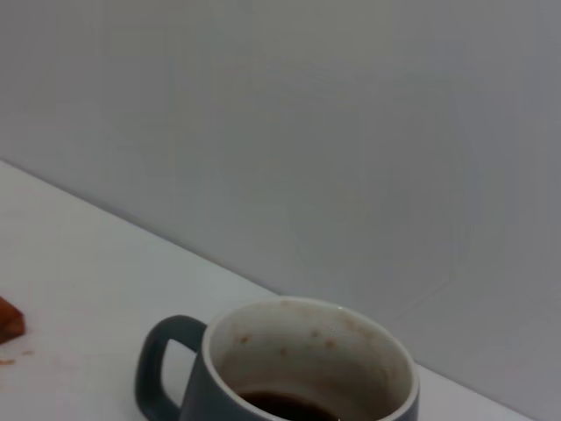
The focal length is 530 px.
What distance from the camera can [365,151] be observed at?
15.16 inches

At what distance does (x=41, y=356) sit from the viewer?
1.208 feet

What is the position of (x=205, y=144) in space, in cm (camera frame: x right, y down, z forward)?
(-7.0, -5.9, 46.1)

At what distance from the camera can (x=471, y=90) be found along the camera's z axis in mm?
337

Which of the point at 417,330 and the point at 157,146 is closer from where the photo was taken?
the point at 417,330

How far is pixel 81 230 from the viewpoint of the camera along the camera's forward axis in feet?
1.721

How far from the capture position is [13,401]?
1.084 feet

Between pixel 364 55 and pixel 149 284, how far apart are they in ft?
0.855

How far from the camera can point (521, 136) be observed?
1.082 feet

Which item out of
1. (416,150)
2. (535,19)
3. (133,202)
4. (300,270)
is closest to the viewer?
(535,19)

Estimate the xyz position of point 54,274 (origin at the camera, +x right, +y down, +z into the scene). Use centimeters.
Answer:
(-19.7, 5.4, 45.5)

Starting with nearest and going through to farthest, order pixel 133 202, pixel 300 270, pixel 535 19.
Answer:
pixel 535 19
pixel 300 270
pixel 133 202

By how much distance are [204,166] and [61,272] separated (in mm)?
152

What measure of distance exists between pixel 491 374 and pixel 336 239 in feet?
0.486

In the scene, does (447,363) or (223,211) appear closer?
(447,363)

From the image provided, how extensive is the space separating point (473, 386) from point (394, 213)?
0.142m

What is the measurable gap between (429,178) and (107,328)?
0.859ft

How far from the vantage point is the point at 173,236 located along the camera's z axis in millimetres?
515

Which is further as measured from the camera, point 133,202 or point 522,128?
point 133,202

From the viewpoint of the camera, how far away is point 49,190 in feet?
1.889

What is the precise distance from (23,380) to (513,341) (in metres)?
0.328

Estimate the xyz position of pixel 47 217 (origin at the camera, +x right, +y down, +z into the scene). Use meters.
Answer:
(-0.239, 0.006, 0.536)

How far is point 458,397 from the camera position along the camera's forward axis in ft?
1.288
